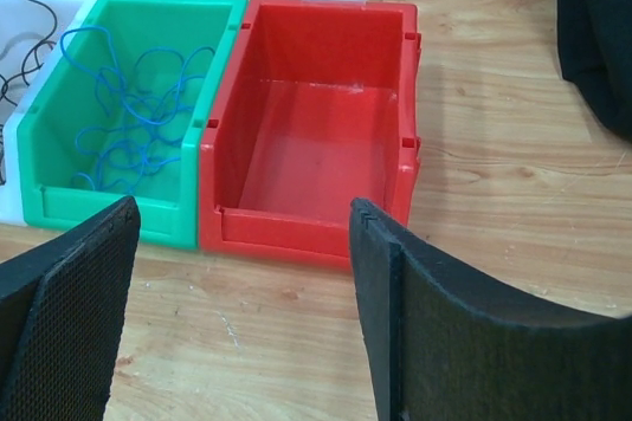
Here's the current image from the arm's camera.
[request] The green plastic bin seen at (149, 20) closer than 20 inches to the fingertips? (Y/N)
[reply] Y.
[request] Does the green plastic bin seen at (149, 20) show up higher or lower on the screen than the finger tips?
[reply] Higher.
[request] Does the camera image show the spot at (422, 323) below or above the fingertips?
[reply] Below.
